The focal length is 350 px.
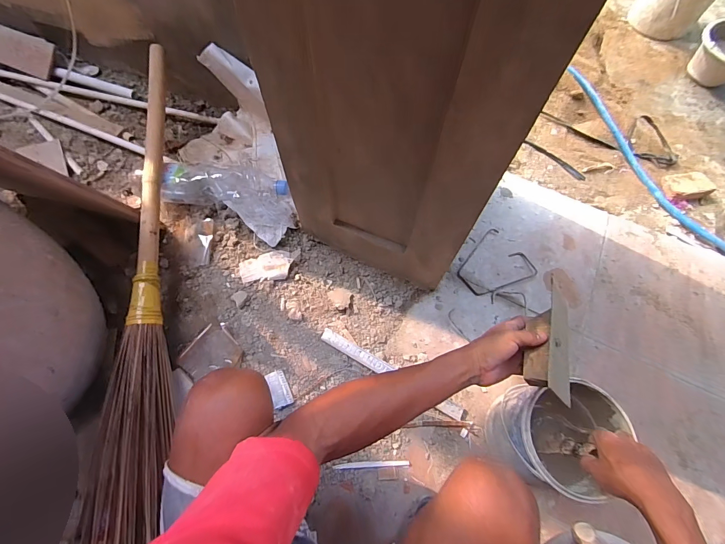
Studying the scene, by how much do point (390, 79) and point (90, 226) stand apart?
0.679m

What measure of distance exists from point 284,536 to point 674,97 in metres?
1.928

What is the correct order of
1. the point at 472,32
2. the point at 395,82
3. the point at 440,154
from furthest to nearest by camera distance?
the point at 440,154 > the point at 395,82 > the point at 472,32

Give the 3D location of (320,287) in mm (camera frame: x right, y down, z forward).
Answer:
(-98, 35, 806)

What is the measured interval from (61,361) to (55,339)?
4.1cm

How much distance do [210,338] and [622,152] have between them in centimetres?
128.1

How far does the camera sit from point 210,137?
0.876 m

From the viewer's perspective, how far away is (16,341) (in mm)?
436

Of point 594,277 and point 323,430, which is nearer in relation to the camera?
point 323,430

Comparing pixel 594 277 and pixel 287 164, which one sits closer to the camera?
pixel 287 164

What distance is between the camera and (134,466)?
533 millimetres

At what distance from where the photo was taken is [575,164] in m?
1.052

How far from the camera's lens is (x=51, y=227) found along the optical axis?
730 millimetres

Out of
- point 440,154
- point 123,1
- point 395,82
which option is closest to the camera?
point 395,82

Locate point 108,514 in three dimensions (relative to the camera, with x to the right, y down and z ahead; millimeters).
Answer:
(-368, 352, 502)

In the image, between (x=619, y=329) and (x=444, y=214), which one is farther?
(x=619, y=329)

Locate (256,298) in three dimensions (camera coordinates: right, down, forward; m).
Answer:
(-0.224, 0.056, 0.735)

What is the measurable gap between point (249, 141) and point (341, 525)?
882 millimetres

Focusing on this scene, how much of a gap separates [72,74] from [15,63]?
0.225m

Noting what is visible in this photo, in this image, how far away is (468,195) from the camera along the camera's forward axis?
502mm

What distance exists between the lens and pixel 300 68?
0.436 m

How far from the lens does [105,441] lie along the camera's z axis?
1.761ft

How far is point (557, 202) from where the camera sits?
3.164 feet
